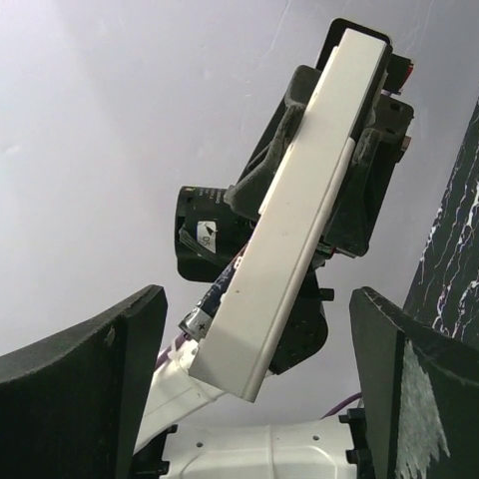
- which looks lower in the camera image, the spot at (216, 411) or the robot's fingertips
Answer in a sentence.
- In the camera image, the spot at (216, 411) appears lower than the robot's fingertips.
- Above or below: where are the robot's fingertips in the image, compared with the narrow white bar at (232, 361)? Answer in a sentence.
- The robot's fingertips appear above the narrow white bar at (232, 361) in the image.
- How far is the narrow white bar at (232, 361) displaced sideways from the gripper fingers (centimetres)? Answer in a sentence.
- The lateral move that lines the hand up with the narrow white bar at (232, 361) is 0.7 centimeters left.
